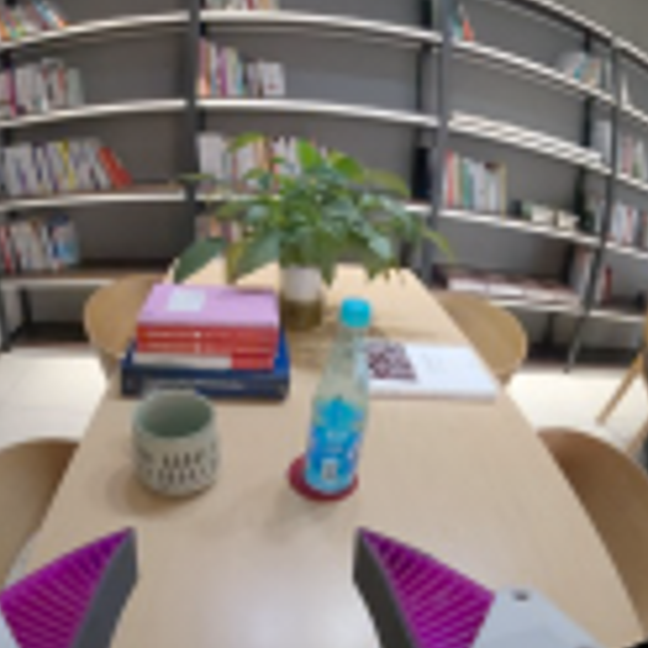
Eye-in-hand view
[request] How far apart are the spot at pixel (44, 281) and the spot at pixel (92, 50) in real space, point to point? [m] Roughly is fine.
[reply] 1.23
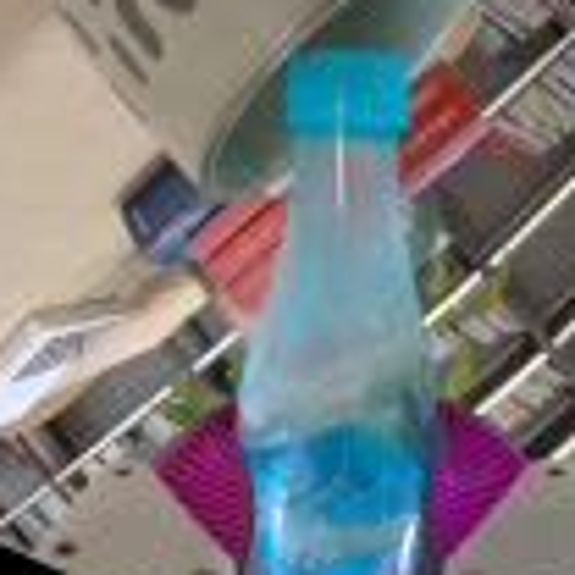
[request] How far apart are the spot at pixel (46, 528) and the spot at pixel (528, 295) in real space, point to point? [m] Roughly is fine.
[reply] 2.85
